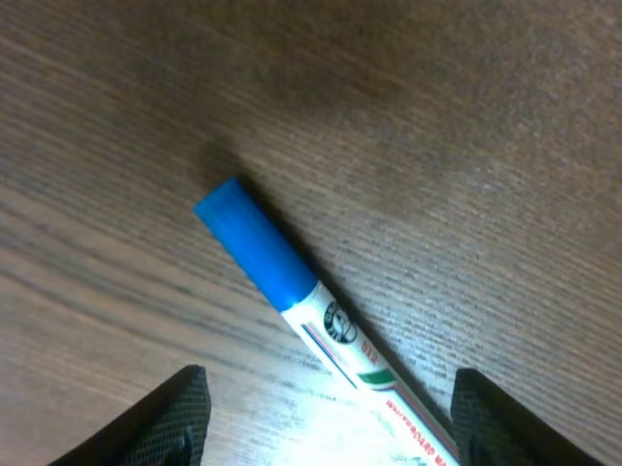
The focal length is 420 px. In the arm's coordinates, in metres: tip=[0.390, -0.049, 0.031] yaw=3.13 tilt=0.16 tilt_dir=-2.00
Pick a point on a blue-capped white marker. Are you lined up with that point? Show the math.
Blue-capped white marker: pixel (253, 241)
Going straight down, the gripper lands at: (325, 327)
Gap right in the image ~ -0.019 m
Gap up in the image ~ 0.025 m
Image right, in the arm's axes = (cos(yaw), sin(yaw)) = (cos(3.13), sin(3.13)) = (-1.000, 0.012)
Image up, in the arm's axes = (-sin(yaw), cos(yaw)) = (-0.012, -1.000)
Move = gap right * image right + gap up * image up = -0.019 * (-1.000, 0.012) + 0.025 * (-0.012, -1.000) = (0.019, -0.025) m
Target = tip + move = (0.390, -0.049) + (0.019, -0.025) = (0.409, -0.074) m
Length of the move = sqrt(0.019**2 + (-0.025)**2) = 0.031 m
Lined up (within 0.02 m)? 0.031 >= 0.02, so no
